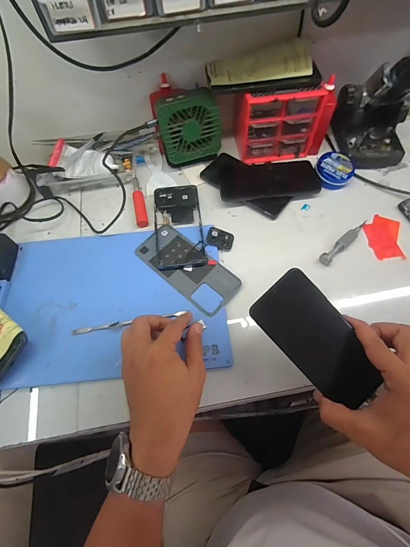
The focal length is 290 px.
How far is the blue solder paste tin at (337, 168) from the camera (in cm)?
49.9
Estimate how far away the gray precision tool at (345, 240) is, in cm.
44.4
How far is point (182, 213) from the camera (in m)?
0.47
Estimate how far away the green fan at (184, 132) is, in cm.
49.2
